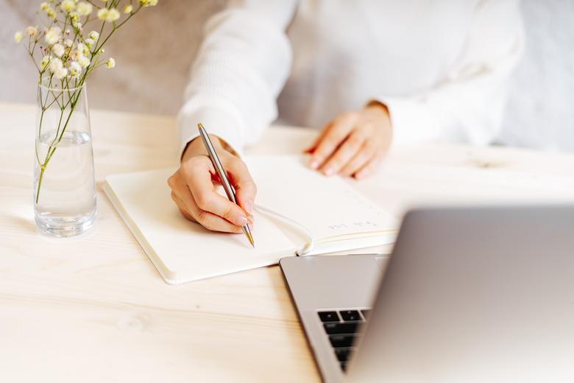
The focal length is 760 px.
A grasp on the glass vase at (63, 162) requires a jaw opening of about 5.2 cm.
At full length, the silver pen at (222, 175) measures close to 13.1 cm.
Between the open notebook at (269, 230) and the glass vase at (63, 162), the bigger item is the open notebook.
